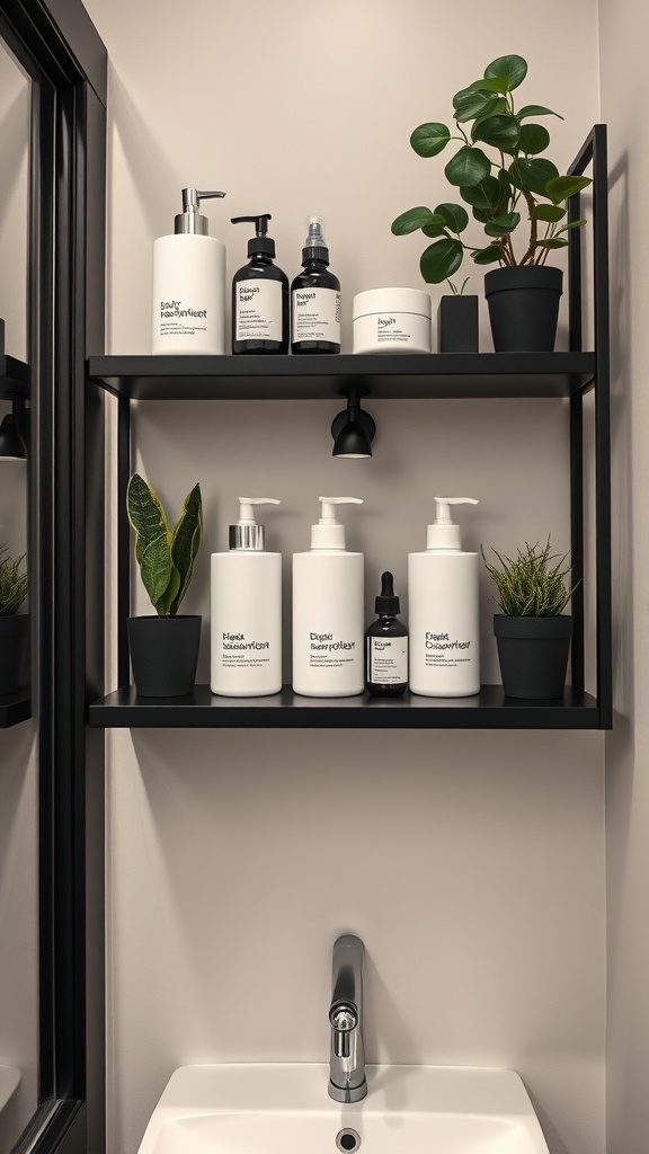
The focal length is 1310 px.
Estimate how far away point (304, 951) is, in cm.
141.7
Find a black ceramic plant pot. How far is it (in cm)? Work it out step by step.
Location: (523, 307)
Endpoints: (522, 351), (525, 265)
Size in pixels = √((525 - 522)² + (351 - 265)²) = 86 px
Actual size ≈ 8.5 cm
Depth = focal length × actual size / size in pixels = 1310 × 8.5 / 86 = 129.5 cm
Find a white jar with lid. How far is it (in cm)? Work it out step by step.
Location: (391, 321)
Endpoints: (353, 320), (430, 322)
Size in pixels = √((430 - 353)² + (322 - 320)²) = 77 px
Actual size ≈ 7.7 cm
Depth = focal length × actual size / size in pixels = 1310 × 7.7 / 77 = 131.0 cm
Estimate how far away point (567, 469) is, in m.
1.412
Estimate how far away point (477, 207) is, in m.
1.293
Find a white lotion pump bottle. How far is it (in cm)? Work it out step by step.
Location: (445, 611)
Endpoints: (443, 497), (445, 695)
Size in pixels = √((445 - 443)² + (695 - 497)²) = 198 px
Actual size ≈ 19.9 cm
Depth = focal length × actual size / size in pixels = 1310 × 19.9 / 198 = 131.7 cm
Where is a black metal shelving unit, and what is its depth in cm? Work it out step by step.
Location: (402, 383)
Endpoints: (92, 725), (605, 328)
Size in pixels = √((605 - 92)² + (725 - 328)²) = 649 px
Actual size ≈ 63.0 cm
Depth = focal length × actual size / size in pixels = 1310 × 63.0 / 649 = 127.2 cm
